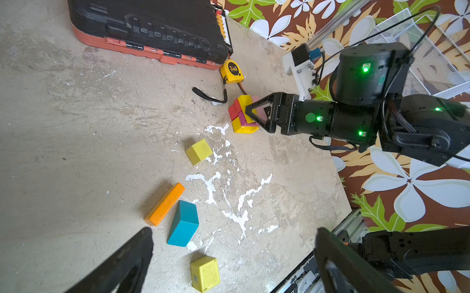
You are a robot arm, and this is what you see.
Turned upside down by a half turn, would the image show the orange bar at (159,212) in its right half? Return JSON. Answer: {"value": "yes"}
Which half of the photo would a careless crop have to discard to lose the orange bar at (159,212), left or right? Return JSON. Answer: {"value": "left"}
